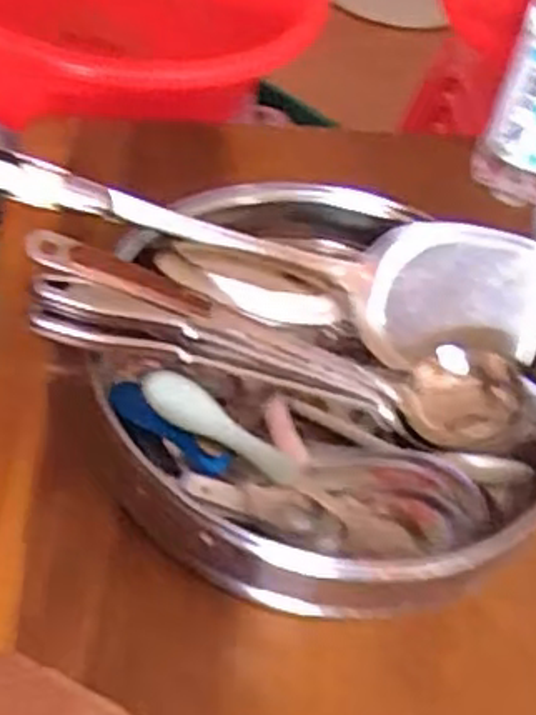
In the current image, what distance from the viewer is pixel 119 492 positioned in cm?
48.2

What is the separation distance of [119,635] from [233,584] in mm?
57

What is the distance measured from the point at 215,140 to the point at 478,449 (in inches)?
13.00

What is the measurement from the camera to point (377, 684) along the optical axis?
462 millimetres

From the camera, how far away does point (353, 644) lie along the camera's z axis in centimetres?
46.9

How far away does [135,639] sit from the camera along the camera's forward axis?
1.499 ft

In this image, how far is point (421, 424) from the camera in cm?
52.6

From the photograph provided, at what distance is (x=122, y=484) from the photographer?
0.480m

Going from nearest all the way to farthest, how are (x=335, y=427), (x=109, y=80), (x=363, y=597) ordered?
(x=363, y=597) → (x=335, y=427) → (x=109, y=80)

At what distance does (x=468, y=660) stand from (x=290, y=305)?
7.47 inches

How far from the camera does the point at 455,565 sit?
0.451m

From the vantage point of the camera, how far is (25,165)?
1.707 ft

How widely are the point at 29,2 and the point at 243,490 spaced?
753 mm

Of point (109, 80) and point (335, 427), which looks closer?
point (335, 427)

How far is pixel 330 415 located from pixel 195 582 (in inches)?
4.71

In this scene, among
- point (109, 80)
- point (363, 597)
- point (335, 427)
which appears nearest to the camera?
point (363, 597)

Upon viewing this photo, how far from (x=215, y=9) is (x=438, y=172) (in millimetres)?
432

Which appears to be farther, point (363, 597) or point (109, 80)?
point (109, 80)

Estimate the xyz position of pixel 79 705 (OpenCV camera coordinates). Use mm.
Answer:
(-64, 116, 342)

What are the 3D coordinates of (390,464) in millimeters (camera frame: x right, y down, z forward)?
(59, 51, 500)

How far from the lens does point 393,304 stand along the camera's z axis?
0.569m

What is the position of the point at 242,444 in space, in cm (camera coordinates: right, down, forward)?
(-1.3, 4.2, 49.1)
